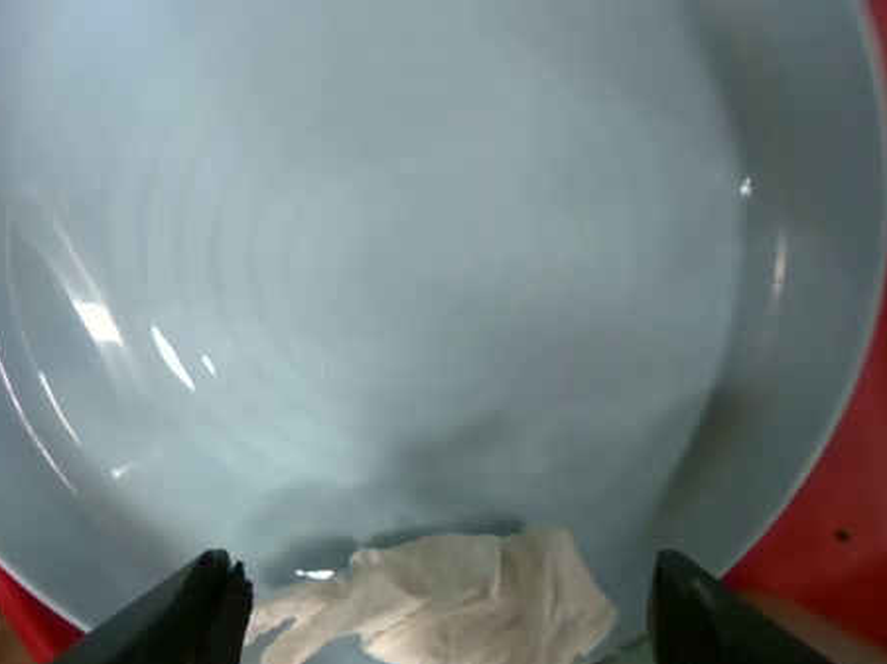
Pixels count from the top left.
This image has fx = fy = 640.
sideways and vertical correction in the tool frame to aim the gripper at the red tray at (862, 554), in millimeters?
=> 110 mm to the right and 48 mm down
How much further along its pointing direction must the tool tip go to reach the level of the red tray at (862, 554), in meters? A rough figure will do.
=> 0.06 m
